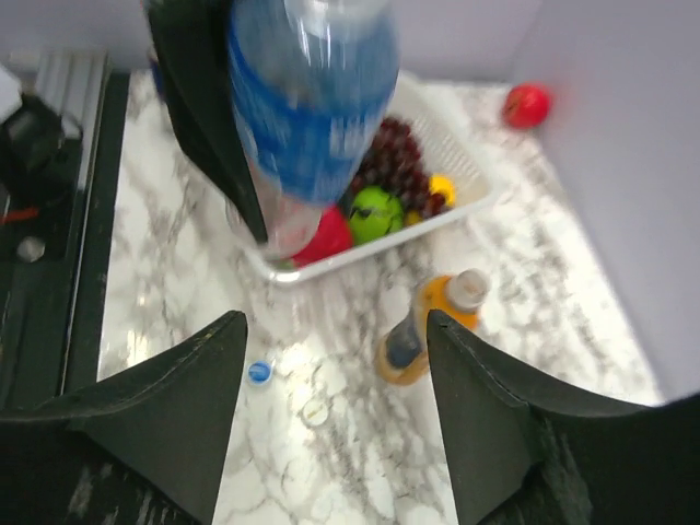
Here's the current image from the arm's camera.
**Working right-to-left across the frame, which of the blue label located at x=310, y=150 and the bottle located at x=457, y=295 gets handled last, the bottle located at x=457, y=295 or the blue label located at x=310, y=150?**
The blue label.

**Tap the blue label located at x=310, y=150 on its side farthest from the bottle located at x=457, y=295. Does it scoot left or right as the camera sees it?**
Right.

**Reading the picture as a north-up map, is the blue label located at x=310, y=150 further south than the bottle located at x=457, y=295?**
No.

